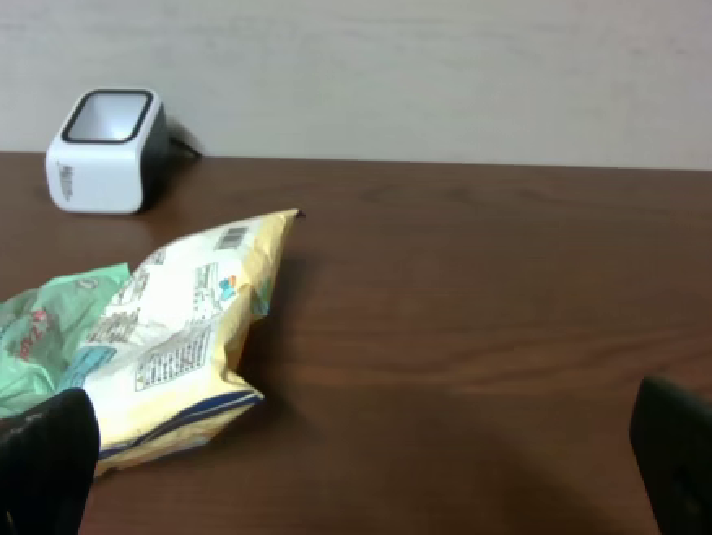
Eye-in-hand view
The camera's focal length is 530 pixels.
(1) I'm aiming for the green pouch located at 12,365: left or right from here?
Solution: left
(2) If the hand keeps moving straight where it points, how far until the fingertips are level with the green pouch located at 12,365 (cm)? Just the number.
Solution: 15.1
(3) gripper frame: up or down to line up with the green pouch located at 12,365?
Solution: down
